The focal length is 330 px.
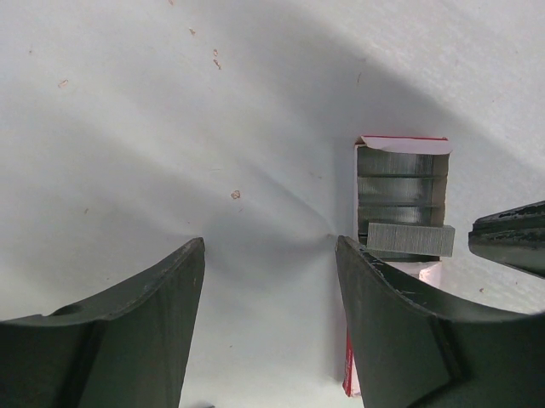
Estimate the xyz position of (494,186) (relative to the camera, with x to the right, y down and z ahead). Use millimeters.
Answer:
(102, -9, 153)

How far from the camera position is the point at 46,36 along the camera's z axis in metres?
0.137

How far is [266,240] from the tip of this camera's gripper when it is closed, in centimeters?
0.5

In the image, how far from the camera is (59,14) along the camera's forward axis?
0.445 feet

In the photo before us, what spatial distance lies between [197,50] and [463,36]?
0.115 meters

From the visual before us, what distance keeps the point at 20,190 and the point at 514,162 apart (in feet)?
0.735

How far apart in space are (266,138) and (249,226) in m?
0.040

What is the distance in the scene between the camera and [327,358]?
0.537ft

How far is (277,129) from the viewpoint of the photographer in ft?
0.479

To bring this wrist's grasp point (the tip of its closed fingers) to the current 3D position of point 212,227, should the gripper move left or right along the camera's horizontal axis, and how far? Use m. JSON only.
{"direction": "left", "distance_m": 0.027}

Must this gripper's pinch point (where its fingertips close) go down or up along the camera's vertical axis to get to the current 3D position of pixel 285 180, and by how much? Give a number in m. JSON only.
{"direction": "up", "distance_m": 0.029}

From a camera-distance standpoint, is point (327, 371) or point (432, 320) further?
point (327, 371)

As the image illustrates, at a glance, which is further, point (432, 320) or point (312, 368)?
point (312, 368)

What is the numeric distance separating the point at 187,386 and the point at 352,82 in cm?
16.4

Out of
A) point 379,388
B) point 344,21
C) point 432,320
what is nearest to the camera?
point 432,320

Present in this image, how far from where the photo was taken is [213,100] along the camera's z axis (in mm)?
143

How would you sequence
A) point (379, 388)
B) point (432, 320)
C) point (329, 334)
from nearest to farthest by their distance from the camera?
point (432, 320) → point (379, 388) → point (329, 334)

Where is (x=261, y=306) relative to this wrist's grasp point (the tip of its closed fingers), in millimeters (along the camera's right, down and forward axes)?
(-5, 30, 9)

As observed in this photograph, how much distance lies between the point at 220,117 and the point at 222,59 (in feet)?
0.080

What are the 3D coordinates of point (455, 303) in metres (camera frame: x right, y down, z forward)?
(0.042, 0.023, 0.077)

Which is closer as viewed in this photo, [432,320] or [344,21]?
[432,320]

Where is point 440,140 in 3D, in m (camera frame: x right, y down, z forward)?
(0.074, -0.030, 0.148)

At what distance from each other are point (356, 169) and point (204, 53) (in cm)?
8.3

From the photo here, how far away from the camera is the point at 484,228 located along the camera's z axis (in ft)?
0.390

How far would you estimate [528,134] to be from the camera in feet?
0.493

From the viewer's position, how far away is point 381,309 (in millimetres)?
91

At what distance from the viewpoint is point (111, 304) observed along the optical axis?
0.079m
